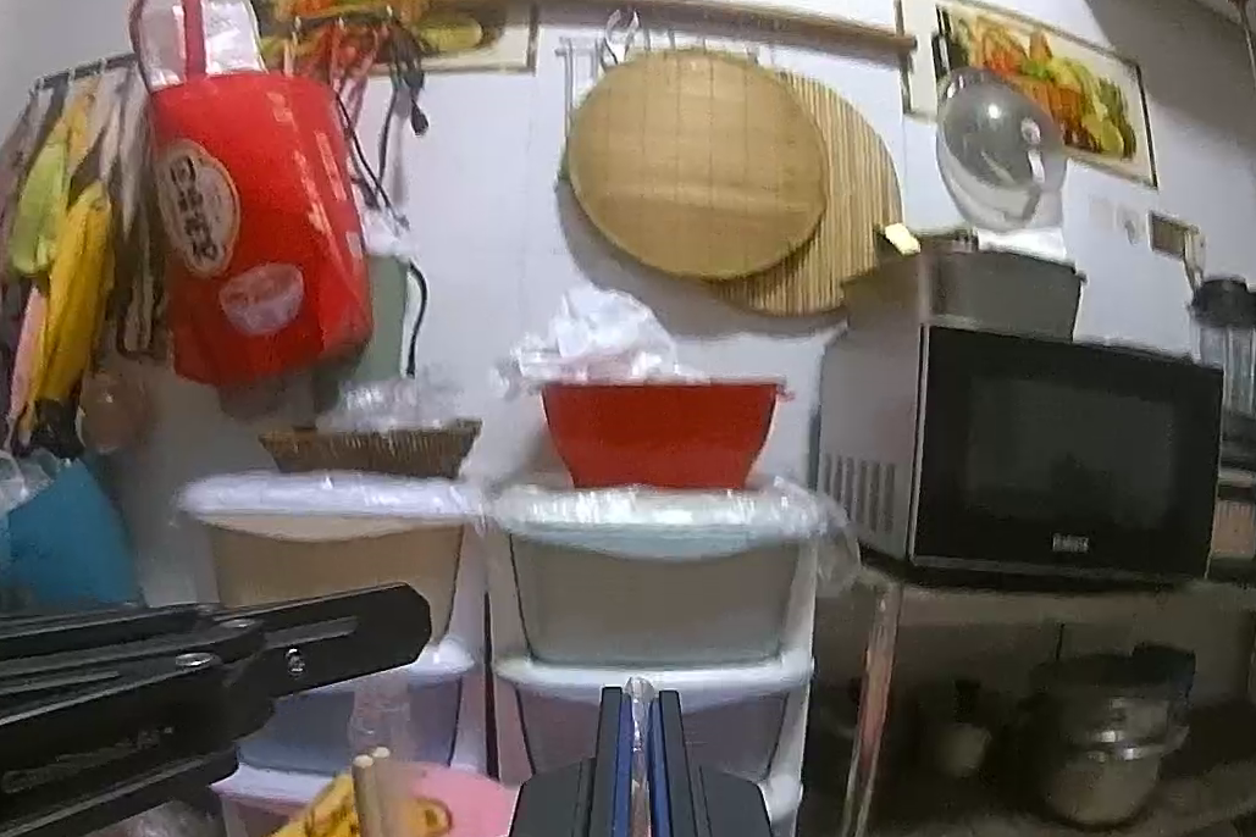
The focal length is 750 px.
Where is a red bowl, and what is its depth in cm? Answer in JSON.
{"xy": [620, 434], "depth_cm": 76.3}
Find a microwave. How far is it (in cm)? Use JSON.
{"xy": [980, 456], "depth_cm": 72.6}
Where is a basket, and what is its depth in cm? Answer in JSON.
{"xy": [424, 450], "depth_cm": 78.0}
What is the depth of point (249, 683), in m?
0.111
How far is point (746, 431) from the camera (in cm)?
78.6
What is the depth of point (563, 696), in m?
0.741
